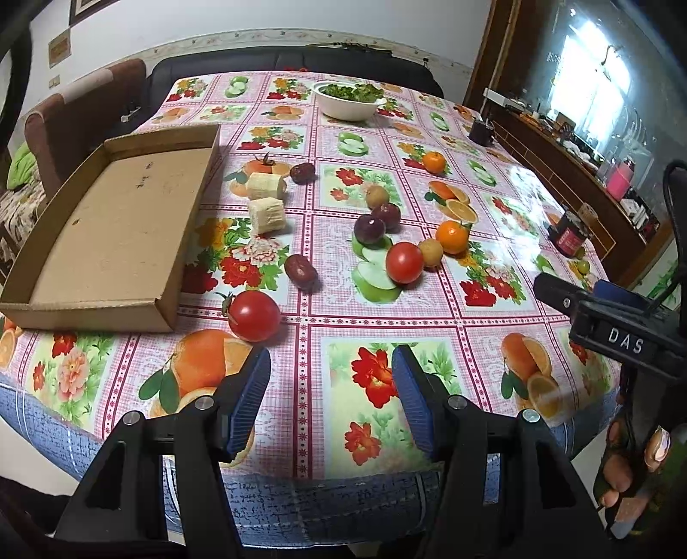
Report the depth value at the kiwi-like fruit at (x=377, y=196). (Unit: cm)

~26.1 cm

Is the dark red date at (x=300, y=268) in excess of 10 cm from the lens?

yes

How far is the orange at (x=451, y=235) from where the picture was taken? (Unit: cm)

~23.4 cm

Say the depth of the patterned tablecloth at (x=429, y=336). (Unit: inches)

~7.4 in

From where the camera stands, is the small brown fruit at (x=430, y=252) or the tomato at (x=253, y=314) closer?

the tomato

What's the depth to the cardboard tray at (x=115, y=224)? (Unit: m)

~0.205 m

